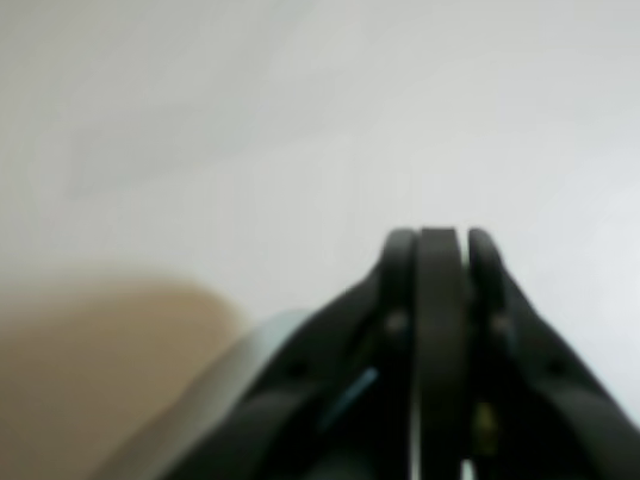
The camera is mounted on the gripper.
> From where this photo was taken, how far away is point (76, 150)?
16.8 centimeters
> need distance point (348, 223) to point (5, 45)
8.9 centimeters
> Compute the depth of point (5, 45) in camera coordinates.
17.0 centimeters
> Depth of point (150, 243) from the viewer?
16.6 centimeters
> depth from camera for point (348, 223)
17.0 centimeters
